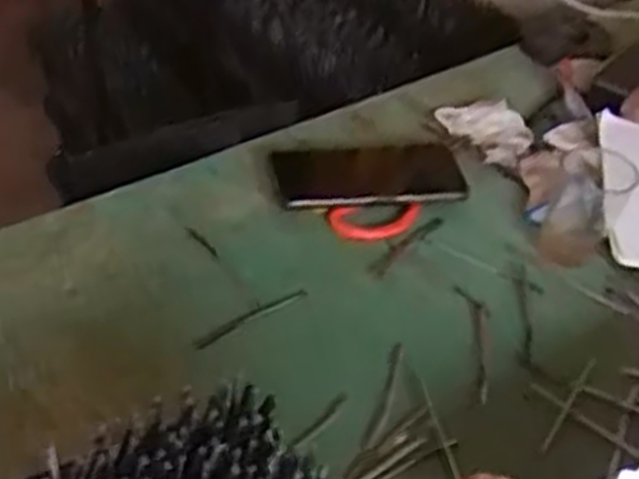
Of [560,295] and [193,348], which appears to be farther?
[560,295]

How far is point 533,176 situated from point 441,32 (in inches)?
21.43

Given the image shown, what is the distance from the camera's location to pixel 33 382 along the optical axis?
585 mm

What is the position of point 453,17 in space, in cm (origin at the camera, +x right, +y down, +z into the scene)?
(18.7, -32.0, 136.5)

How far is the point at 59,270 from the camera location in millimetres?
685

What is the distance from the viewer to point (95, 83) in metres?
1.566

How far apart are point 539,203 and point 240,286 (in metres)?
0.280

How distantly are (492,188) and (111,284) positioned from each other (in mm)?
348

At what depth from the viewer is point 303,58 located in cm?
129.8

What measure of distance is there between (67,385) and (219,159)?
0.292 m

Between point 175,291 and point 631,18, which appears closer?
point 175,291

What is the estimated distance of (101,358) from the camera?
62.0 centimetres

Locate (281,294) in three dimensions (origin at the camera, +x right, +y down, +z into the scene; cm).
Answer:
(-3.0, 4.3, 69.5)

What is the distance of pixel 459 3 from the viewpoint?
139.9 centimetres

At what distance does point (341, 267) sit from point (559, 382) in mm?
183

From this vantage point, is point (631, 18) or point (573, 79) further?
point (631, 18)

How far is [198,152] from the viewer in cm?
81.9

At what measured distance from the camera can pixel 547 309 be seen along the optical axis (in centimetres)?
72.4

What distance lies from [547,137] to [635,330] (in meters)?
0.227

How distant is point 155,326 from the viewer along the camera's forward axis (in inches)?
25.96

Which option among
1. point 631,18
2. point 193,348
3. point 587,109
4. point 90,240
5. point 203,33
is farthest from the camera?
point 203,33

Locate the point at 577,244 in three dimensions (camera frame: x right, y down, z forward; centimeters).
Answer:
(20.7, 0.6, 77.5)

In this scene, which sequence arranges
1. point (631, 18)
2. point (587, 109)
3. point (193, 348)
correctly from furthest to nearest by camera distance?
point (631, 18) > point (587, 109) > point (193, 348)
